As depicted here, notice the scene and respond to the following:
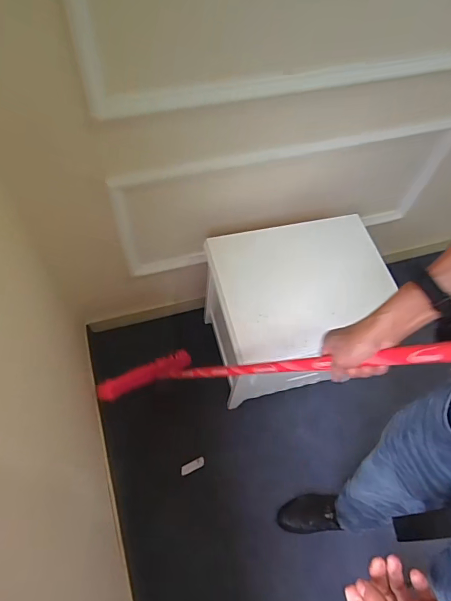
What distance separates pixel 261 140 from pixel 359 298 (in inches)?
18.40

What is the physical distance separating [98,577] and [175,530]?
0.242 m

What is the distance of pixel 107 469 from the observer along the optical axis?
1.204 m

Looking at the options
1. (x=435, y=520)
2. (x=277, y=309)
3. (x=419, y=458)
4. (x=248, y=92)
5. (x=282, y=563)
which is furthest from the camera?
(x=282, y=563)

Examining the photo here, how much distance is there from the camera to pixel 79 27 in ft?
2.366

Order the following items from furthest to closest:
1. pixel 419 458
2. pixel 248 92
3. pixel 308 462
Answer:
pixel 308 462 → pixel 248 92 → pixel 419 458

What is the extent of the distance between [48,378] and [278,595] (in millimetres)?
904

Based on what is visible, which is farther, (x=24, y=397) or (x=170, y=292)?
(x=170, y=292)

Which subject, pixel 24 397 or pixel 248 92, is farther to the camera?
pixel 24 397

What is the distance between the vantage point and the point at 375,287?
1.082m

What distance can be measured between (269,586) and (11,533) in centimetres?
71.9

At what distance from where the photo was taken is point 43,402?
114.9cm

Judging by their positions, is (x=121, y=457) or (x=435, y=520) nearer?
(x=435, y=520)

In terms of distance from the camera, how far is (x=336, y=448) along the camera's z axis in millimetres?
1319

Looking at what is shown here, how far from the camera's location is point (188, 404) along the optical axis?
134.2cm

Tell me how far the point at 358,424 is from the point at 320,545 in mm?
379

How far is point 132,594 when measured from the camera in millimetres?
1069

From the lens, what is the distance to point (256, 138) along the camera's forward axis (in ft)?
3.155

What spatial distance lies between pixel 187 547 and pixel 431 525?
2.933 feet

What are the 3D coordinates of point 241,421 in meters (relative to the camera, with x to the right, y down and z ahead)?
(0.053, 0.408, 1.358)

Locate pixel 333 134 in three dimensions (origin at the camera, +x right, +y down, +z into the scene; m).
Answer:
(0.267, -0.413, 1.026)

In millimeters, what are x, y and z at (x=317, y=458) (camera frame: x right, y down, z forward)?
(298, 513, 1317)

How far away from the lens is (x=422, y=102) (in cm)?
104.8
